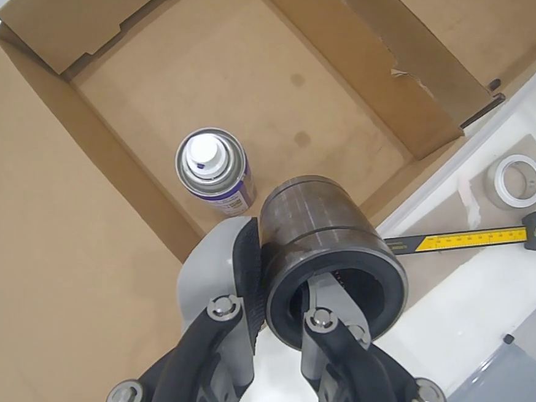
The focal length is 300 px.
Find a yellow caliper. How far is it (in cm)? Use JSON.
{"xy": [506, 237], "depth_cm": 26.1}
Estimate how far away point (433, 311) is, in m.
0.269
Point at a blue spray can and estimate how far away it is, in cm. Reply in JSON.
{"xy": [214, 166], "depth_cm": 16.8}
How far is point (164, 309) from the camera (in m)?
0.213
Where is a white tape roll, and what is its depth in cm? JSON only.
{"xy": [518, 180], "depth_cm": 27.0}
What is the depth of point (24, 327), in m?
0.249
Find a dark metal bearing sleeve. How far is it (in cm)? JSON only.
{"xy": [324, 248], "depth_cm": 10.9}
